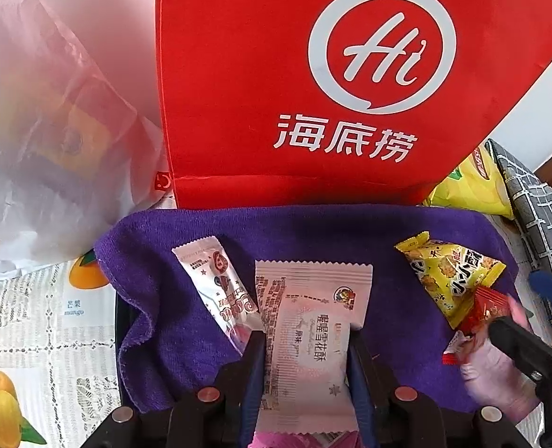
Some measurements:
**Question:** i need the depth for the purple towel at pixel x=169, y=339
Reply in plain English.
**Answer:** About 16.3 cm from the camera.

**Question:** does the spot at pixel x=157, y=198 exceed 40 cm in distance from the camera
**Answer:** no

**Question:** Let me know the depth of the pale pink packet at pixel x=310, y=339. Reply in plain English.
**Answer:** 10.1 cm.

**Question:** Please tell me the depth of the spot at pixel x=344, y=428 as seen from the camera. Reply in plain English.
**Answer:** Its depth is about 8.4 cm.

